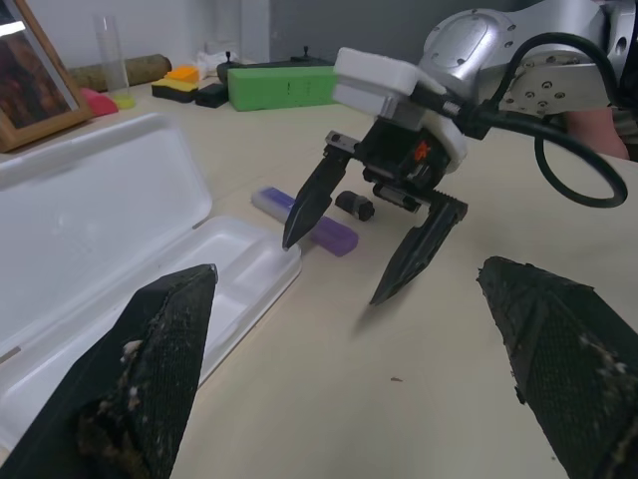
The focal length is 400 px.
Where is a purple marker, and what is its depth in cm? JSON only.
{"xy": [335, 237], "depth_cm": 32.1}
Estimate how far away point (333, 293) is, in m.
0.284
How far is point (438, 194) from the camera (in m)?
0.249
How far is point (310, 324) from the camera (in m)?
0.259
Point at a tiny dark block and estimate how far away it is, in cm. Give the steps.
Location: (353, 207)
Edge pixels: (339, 194), (373, 215)
Apparent span = √((373 - 339)² + (215 - 194)²) = 40 px
Real span ≈ 3.9 cm
Distance = focal length × real span / apparent span = 400 × 3.9 / 40 = 39.0 cm
